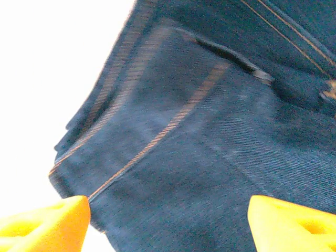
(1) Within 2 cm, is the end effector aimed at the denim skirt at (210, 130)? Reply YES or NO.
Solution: NO.
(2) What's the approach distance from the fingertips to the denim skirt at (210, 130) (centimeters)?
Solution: 7.7
